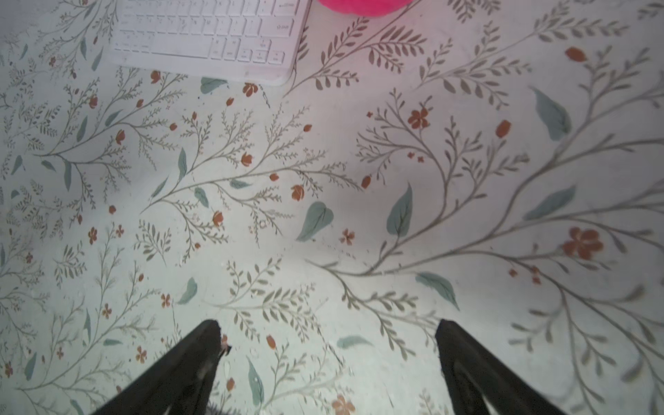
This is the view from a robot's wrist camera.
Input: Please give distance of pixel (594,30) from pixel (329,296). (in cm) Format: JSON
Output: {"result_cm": 21.2}
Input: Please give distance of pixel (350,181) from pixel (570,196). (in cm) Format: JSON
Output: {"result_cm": 12.2}
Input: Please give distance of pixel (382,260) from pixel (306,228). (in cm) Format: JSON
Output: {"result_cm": 5.8}
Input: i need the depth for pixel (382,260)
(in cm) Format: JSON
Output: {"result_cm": 15.3}
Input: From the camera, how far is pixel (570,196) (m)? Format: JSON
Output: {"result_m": 0.124}
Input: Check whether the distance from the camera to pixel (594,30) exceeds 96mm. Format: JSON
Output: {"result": true}
